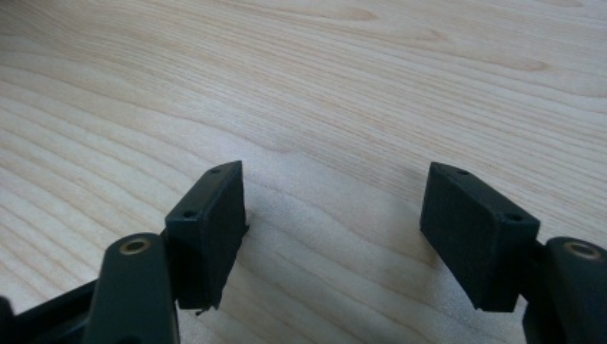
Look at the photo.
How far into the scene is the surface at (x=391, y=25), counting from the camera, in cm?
16.2 cm
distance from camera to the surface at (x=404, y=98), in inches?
5.4 in
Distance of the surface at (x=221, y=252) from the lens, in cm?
7.4 cm
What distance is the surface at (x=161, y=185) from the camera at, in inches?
4.6 in
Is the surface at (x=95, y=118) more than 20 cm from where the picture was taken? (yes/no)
no
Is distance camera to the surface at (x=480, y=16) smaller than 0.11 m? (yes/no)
no
